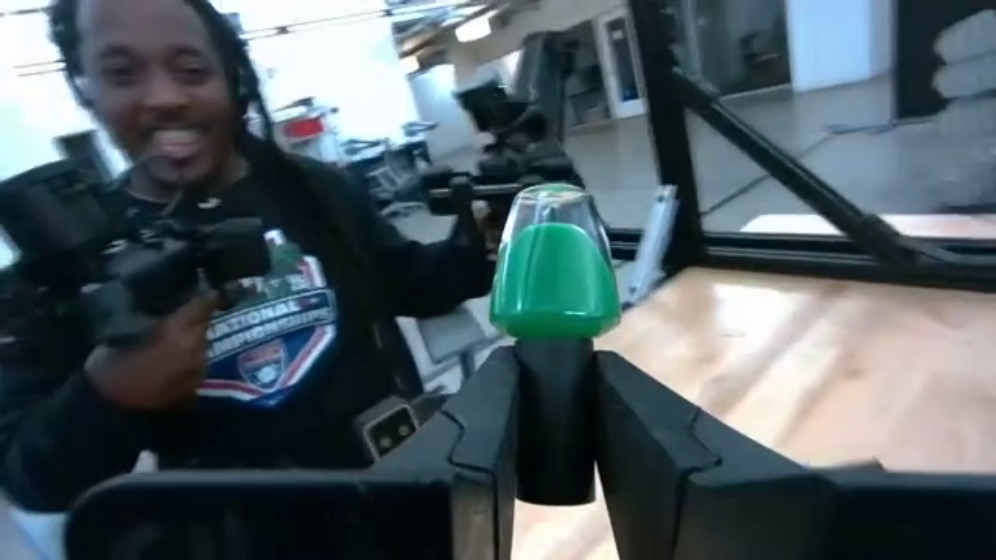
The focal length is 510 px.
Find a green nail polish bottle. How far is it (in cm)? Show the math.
Position in the image: (554, 282)
Opposite edges: (497, 261), (612, 261)
Size in the image = 612 − 497 = 115 px
Physical size ≈ 2.3 cm
Distance from the camera = focal length × physical size ÷ size in the image = 510 × 2.3 ÷ 115 = 10.2 cm
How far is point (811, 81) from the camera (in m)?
4.052
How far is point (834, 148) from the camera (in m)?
3.670
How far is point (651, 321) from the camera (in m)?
0.559
